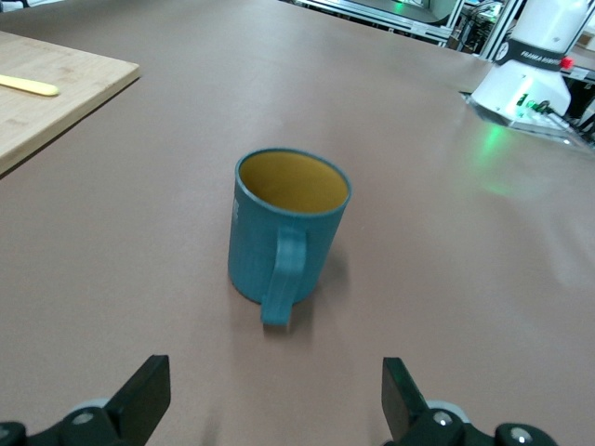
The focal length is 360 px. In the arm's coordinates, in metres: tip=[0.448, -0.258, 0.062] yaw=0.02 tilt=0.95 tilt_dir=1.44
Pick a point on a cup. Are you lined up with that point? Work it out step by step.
Cup: at (292, 195)
Spot straight below the gripper: (259, 420)
Gap right in the image ≈ 0.008 m
Gap up in the image ≈ 0.150 m
Image right, in the arm's axes = (cos(yaw), sin(yaw)) = (cos(0.02), sin(0.02)) = (1.000, 0.020)
Image up, in the arm's axes = (-sin(yaw), cos(yaw)) = (-0.020, 1.000)
Move = gap right * image right + gap up * image up = 0.008 * (1.000, 0.020) + 0.150 * (-0.020, 1.000) = (0.005, 0.150) m
New position = tip + move = (0.448, -0.258) + (0.005, 0.150) = (0.453, -0.108) m
Length of the move = sqrt(0.005^2 + 0.150^2) = 0.150 m
Lined up (within 0.02 m)? 0.150 >= 0.02, so no
